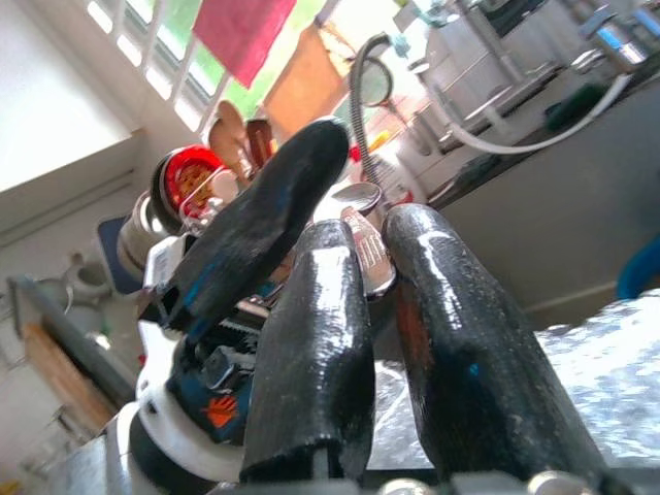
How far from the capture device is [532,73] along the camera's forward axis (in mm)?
477

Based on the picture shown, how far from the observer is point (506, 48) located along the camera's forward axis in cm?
48.9

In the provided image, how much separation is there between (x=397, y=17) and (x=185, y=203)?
1.691ft

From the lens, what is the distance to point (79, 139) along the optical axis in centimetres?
103.4

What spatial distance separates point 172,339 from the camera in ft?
0.560

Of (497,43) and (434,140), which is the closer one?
(497,43)

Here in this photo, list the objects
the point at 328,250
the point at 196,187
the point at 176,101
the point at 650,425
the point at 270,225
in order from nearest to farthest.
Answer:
the point at 328,250 < the point at 650,425 < the point at 270,225 < the point at 196,187 < the point at 176,101

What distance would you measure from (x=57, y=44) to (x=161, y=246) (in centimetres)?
120.1

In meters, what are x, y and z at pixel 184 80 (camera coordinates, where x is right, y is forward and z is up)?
(-0.333, 0.947, 0.373)

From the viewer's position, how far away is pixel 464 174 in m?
0.579

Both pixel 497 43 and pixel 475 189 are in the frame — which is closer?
pixel 497 43

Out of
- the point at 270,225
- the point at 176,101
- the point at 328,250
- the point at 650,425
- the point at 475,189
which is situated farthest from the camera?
the point at 176,101

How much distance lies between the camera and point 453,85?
570 mm

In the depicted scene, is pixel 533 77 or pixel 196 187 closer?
pixel 533 77

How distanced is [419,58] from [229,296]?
507 mm

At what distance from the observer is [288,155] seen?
133 mm

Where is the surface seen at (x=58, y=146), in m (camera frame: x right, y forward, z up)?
(-0.667, 1.010, 0.236)

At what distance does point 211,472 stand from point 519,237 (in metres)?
0.529

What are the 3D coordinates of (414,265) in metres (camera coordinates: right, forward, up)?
(0.014, 0.069, -0.004)

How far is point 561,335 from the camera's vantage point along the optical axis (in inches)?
5.49

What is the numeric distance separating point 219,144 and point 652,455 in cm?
77.9

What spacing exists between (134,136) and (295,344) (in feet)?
3.898

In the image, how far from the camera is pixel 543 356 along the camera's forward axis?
0.059m
